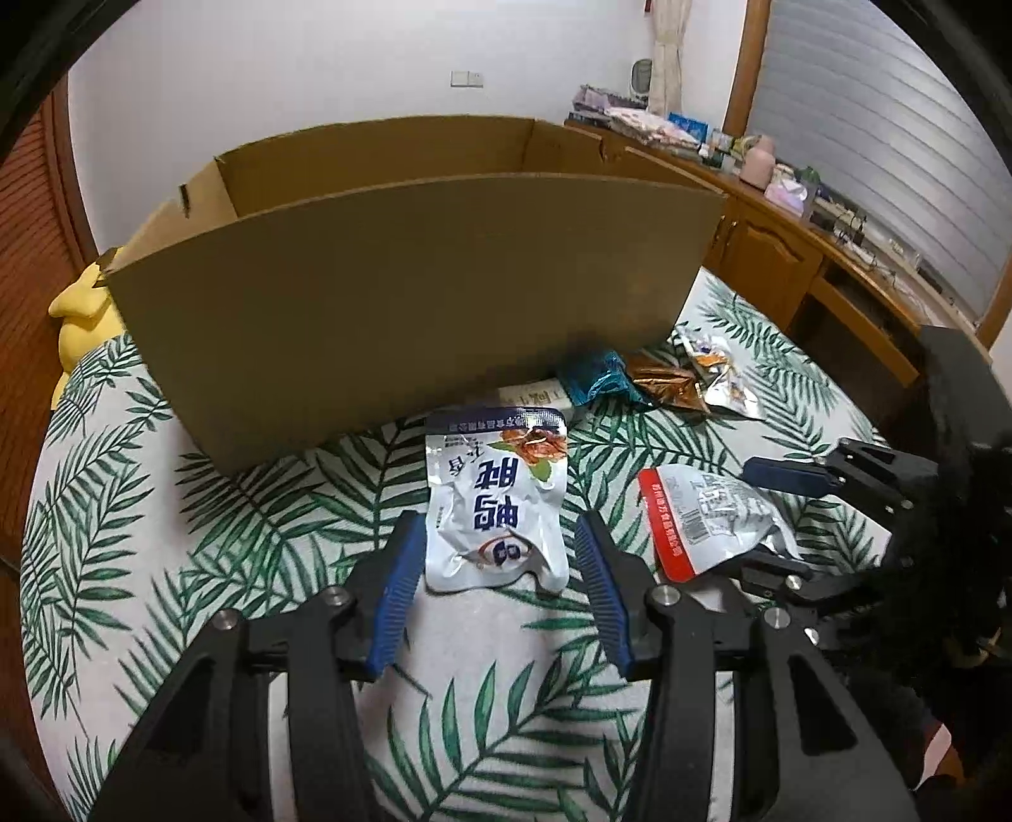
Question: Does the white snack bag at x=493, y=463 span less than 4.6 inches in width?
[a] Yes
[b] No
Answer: a

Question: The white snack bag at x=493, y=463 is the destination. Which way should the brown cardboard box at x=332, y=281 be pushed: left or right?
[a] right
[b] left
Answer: a

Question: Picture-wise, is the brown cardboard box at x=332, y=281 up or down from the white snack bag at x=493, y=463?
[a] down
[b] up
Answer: b

